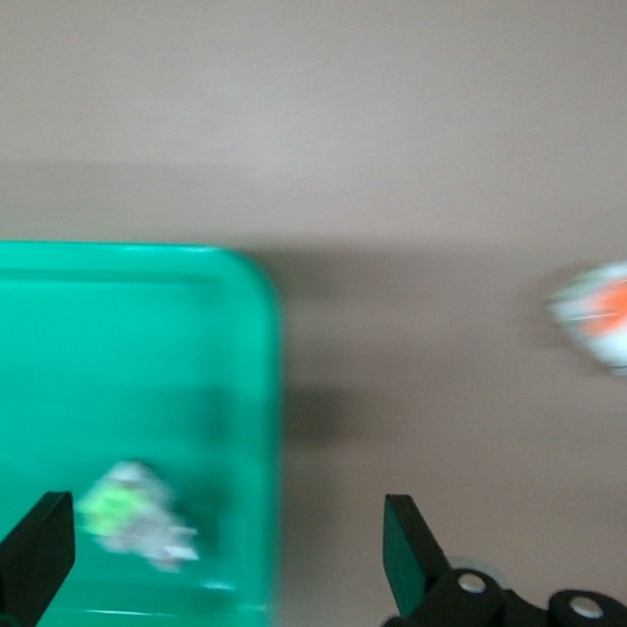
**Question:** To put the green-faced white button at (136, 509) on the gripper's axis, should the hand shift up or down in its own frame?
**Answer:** down

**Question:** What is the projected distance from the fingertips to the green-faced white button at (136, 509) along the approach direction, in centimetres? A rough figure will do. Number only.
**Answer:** 14

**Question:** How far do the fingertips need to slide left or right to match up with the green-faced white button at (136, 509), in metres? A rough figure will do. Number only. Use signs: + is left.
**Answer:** 0.07

